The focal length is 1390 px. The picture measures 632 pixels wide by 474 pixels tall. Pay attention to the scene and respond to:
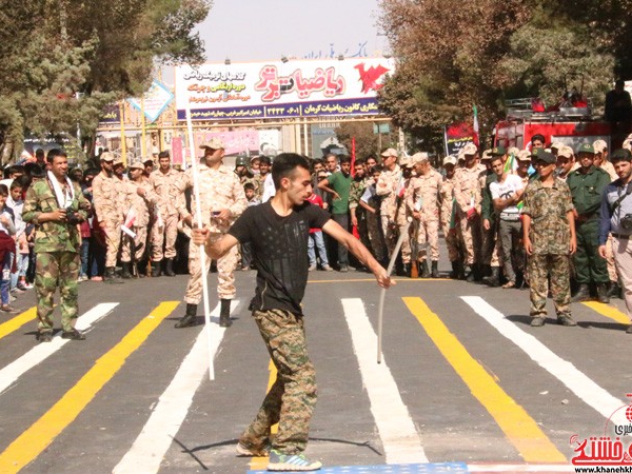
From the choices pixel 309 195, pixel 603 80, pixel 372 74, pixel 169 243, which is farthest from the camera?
pixel 372 74

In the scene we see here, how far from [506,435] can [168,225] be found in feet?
48.2

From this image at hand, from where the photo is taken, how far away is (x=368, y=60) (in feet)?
248

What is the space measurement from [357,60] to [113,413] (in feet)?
216

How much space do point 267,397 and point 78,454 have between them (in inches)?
53.7

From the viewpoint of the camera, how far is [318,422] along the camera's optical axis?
9836 millimetres

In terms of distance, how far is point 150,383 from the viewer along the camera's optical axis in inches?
464

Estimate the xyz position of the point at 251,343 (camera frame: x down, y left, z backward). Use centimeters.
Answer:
(108, 65, -1399)

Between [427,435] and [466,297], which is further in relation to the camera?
[466,297]

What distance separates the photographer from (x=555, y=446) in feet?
28.9

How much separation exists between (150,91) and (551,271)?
36857 millimetres

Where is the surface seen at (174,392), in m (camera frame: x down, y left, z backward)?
(1.26, 1.15, -11.31)

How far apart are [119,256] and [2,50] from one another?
5508 millimetres

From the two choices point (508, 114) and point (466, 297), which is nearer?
point (466, 297)

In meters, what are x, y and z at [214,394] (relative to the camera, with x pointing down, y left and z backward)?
(1.27, 0.82, -11.17)

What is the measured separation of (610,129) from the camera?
1141 inches

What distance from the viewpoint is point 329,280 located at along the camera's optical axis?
21375mm

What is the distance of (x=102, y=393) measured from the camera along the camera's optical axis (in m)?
11.4

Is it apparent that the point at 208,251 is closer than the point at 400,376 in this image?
Yes

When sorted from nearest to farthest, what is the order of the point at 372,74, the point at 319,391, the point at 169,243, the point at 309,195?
the point at 309,195 → the point at 319,391 → the point at 169,243 → the point at 372,74

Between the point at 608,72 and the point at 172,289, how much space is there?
1948 cm

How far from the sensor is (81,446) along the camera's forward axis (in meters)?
9.32

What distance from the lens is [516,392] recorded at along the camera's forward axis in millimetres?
10895
